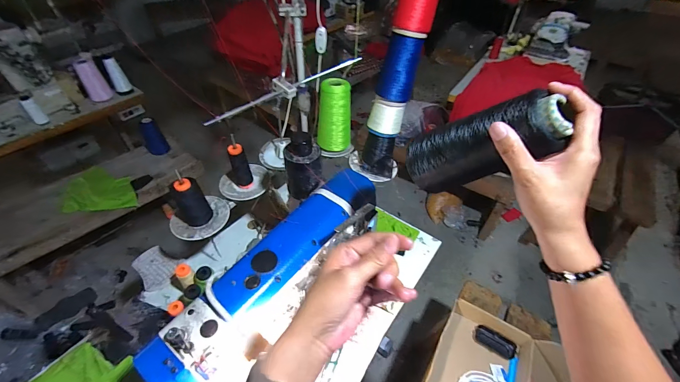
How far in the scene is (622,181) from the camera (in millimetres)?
1380

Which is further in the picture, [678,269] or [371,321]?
[678,269]

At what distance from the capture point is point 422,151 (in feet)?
1.202

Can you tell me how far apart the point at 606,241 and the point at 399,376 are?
1181 millimetres

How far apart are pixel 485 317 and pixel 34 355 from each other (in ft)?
5.825

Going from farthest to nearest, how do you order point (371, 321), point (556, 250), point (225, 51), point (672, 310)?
1. point (225, 51)
2. point (672, 310)
3. point (371, 321)
4. point (556, 250)

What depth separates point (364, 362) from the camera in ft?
2.191

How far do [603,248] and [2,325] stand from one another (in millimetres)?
2786

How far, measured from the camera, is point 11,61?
112.8 centimetres

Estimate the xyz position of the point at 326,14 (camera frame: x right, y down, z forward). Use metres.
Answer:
(-0.099, -1.347, 2.277)

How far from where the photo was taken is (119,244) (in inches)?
69.62

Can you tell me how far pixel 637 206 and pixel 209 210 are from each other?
1.621 m

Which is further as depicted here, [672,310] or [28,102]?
[672,310]

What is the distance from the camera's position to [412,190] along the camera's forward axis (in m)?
1.978

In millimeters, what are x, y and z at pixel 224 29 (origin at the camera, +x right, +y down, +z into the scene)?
(-806, -1131, 2099)

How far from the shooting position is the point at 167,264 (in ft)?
2.696

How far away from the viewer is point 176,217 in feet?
2.208

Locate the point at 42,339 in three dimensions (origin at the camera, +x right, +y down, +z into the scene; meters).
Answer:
(-1.290, 0.644, 1.299)

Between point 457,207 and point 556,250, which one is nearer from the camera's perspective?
point 556,250

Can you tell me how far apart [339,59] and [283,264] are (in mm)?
2623

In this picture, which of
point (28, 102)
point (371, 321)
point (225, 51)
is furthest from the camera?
point (225, 51)

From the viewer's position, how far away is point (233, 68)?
2199 millimetres

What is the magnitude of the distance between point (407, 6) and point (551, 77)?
1359 mm
